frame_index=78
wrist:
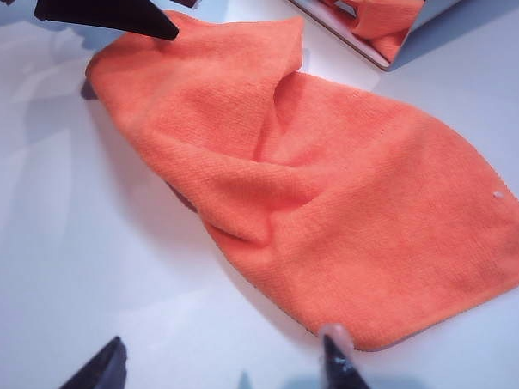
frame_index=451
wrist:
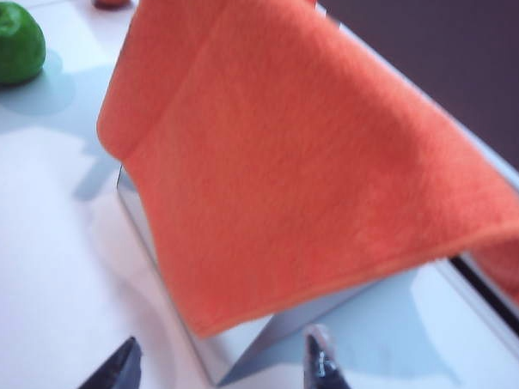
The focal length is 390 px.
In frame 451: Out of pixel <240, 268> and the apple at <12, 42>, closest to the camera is pixel <240, 268>.
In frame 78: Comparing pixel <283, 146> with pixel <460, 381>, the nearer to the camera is pixel <460, 381>.
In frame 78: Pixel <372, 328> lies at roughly 196 millimeters from the camera.
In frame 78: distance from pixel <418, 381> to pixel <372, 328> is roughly 39 millimeters
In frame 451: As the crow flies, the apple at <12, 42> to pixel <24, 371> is 308 millimeters.
